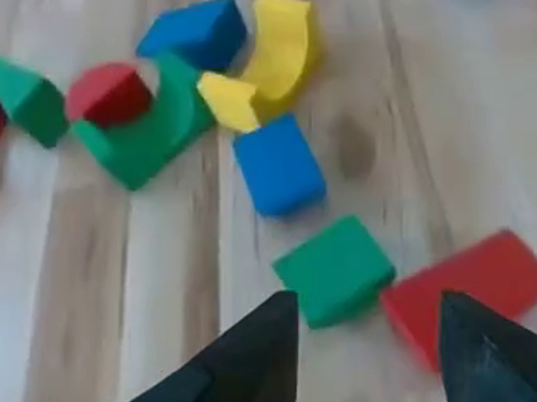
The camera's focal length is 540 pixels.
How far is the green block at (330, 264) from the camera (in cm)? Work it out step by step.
Actual size ~ 3.2 cm
Edges: (313, 238), (360, 310)
Size in the image = sqrt((360 - 313)**2 + (310 - 238)**2) = 86 px
Distance from the camera = focal length * actual size / size in the image = 540 * 3.2 / 86 = 20.1 cm
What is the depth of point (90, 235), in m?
0.249
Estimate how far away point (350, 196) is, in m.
0.232
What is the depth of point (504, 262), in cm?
20.0
